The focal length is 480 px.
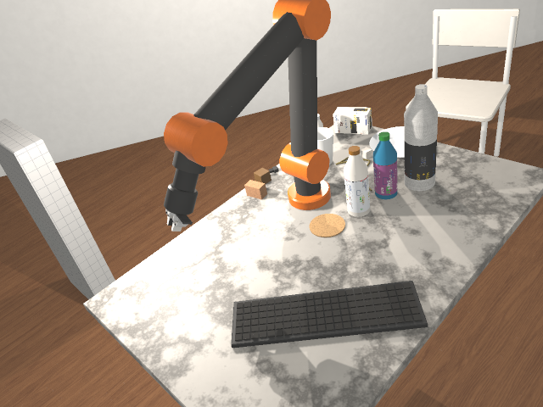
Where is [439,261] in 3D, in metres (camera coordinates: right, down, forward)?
(0.415, 0.143, 1.191)

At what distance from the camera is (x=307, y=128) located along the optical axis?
1.32m

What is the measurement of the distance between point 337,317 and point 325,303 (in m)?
0.05

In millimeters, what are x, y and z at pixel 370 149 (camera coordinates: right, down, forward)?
(330, -180, 1604)

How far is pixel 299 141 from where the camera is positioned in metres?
1.34

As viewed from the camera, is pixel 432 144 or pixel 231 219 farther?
pixel 231 219

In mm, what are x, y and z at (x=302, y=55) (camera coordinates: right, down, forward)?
(79, -378, 1219)

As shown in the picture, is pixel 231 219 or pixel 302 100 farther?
pixel 231 219

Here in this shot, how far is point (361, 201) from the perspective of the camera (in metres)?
1.34

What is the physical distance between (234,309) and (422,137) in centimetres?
68.4

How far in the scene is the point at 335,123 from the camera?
175.9 cm

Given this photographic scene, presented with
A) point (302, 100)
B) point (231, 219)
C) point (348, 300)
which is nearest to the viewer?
point (348, 300)

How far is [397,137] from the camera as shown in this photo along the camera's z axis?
1676mm

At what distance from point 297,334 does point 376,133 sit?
879 millimetres

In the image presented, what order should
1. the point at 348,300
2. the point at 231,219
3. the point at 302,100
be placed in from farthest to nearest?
the point at 231,219 → the point at 302,100 → the point at 348,300

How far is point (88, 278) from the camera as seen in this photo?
221.1 centimetres

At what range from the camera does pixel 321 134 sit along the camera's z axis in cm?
162.2

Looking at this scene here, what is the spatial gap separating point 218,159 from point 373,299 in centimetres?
48.0

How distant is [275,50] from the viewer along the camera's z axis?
1.13m

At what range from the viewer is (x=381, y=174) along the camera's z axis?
1.37 meters

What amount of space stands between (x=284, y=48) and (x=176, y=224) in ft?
1.61

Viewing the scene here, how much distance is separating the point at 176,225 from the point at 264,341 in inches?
13.01
